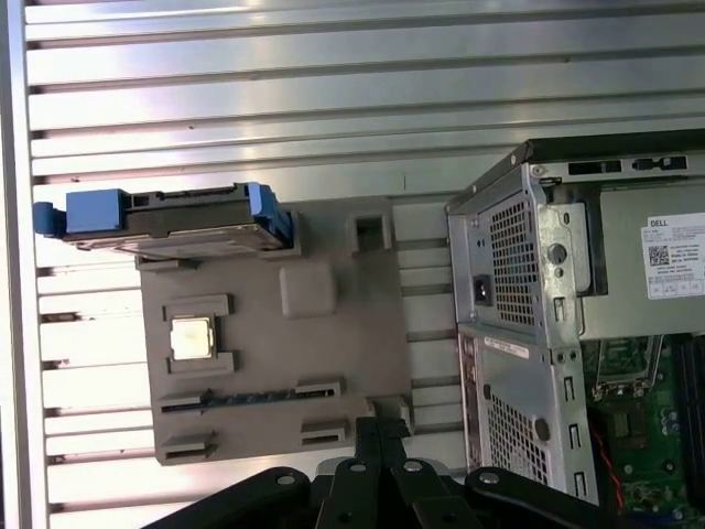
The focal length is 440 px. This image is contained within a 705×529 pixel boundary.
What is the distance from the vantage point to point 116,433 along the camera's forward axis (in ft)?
1.208

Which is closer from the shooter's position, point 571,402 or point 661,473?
point 571,402

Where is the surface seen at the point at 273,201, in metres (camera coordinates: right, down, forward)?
(-0.040, -0.036, 0.227)

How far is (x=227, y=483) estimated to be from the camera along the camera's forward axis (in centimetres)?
36.8

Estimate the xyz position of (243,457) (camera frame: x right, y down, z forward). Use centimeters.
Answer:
(-8.9, 15.6, 36.3)

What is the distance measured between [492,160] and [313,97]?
0.167 m

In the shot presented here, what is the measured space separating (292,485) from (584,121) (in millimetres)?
406

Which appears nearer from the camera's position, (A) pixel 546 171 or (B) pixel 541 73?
(A) pixel 546 171

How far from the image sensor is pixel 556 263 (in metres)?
0.208

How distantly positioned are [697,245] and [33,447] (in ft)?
1.636

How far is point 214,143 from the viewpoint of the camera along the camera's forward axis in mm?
380

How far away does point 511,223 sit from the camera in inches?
10.85

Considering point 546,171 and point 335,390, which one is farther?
point 335,390

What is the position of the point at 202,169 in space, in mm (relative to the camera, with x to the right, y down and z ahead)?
(-129, -89, 379)

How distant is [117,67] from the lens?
14.96 inches

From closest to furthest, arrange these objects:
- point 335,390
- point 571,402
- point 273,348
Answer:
point 571,402 → point 335,390 → point 273,348

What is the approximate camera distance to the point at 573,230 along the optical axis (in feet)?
0.689

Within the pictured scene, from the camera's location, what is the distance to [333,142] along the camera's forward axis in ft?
1.252

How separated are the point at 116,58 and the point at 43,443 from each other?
1.110 feet

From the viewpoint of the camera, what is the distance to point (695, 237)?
0.734 feet

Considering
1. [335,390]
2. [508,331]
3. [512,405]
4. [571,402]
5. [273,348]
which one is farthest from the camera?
[273,348]

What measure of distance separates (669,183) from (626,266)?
0.048 meters

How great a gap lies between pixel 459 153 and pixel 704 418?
0.300 meters
